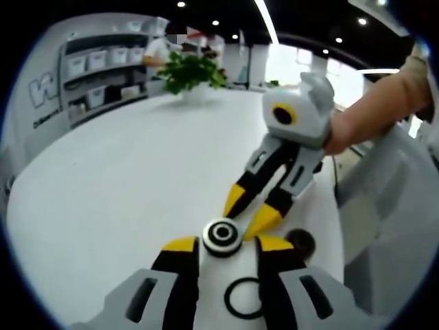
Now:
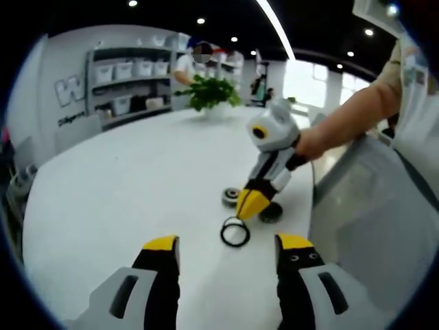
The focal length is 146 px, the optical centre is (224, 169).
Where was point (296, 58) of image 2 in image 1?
[280, 42]
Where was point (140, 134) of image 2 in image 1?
[107, 127]
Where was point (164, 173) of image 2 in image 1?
[126, 184]
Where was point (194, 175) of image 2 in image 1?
[168, 186]
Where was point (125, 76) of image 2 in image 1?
[98, 66]
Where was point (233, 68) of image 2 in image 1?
[213, 52]
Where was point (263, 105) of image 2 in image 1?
[247, 88]
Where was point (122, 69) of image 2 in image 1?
[95, 58]
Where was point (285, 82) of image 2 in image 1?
[267, 65]
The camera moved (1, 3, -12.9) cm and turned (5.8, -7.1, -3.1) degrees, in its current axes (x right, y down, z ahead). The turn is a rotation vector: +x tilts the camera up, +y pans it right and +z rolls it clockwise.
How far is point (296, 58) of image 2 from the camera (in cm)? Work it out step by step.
Same point in image 1: (280, 42)
Lens distortion: too large to triangulate
Estimated depth: about 343.6 cm
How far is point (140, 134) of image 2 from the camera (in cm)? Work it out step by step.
Same point in image 1: (107, 127)
Lens distortion: too large to triangulate
Estimated depth: about 66.6 cm
